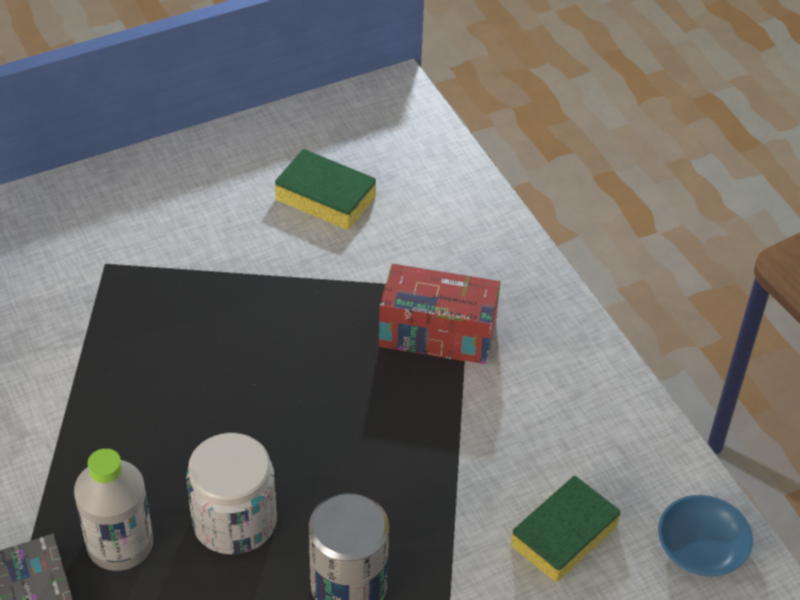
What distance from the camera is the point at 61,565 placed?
59.90 inches

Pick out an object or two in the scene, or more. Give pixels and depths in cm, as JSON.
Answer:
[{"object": "box", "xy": [438, 313], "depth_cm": 168.7}, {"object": "bottle", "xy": [113, 511], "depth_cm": 147.8}]

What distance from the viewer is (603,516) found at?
5.155ft

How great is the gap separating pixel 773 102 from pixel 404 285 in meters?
1.78

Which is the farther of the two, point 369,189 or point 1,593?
point 369,189

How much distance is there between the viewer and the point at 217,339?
174.6 cm

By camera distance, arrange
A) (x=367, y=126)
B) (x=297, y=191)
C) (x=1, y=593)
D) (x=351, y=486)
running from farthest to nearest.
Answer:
1. (x=367, y=126)
2. (x=297, y=191)
3. (x=351, y=486)
4. (x=1, y=593)

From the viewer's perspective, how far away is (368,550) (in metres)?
1.44

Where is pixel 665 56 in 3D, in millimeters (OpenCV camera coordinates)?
(564, -517, 3360)

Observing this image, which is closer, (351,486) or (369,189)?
(351,486)

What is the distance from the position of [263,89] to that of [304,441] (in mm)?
531

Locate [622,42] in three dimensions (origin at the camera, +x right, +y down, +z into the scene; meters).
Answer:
(0.476, -0.551, 3.388)

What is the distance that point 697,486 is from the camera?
5.355 ft

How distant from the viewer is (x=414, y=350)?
1737mm

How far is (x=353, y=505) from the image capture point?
147.5cm

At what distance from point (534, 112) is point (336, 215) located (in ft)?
4.77

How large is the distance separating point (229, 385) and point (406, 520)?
0.26m

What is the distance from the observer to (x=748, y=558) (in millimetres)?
1576
